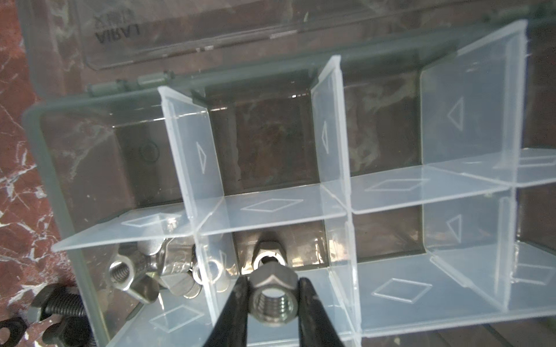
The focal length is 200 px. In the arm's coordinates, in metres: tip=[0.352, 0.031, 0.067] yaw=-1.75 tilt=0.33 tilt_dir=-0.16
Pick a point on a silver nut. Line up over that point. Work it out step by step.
Silver nut: pixel (272, 303)
Going straight down, the gripper lands at: (272, 285)
Offset right in the image ≈ 0.000 m
Offset up in the image ≈ -0.002 m
Image right, in the arm's axes = (cos(yaw), sin(yaw)) = (cos(-1.75), sin(-1.75)) = (-0.178, -0.984)
Image up, in the arm's axes = (-sin(yaw), cos(yaw)) = (0.984, -0.178)
Move = offset right × image right + offset up × image up = 0.000 × (-0.178, -0.984) + (-0.002) × (0.984, -0.178) = (-0.002, 0.000) m
Goal = tip + move = (0.352, 0.031) + (-0.002, 0.000) = (0.350, 0.031) m
Distance to move = √((-0.002)² + 0.000²) = 0.002 m
Lined up already (within 0.02 m)? 0.002 < 0.02, so yes
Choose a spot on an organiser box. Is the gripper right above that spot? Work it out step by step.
Organiser box: pixel (44, 156)
Going straight down, the gripper lands at: (272, 285)
Offset right in the image ≈ -0.117 m
Offset up in the image ≈ 0.057 m
Image right, in the arm's axes = (cos(yaw), sin(yaw)) = (cos(-1.75), sin(-1.75)) = (-0.178, -0.984)
Image up, in the arm's axes = (-sin(yaw), cos(yaw)) = (0.984, -0.178)
Move = offset right × image right + offset up × image up = -0.117 × (-0.178, -0.984) + 0.057 × (0.984, -0.178) = (0.077, 0.105) m
Goal = tip + move = (0.352, 0.031) + (0.077, 0.105) = (0.429, 0.136) m
Distance to move = √(0.077² + 0.105²) = 0.130 m
Lined up (within 0.02 m)? 0.130 ≥ 0.02, so no
